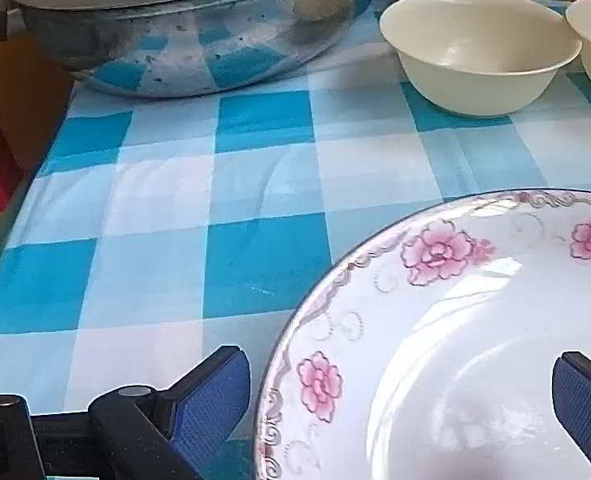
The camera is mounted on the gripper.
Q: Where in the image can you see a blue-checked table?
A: (259,190)
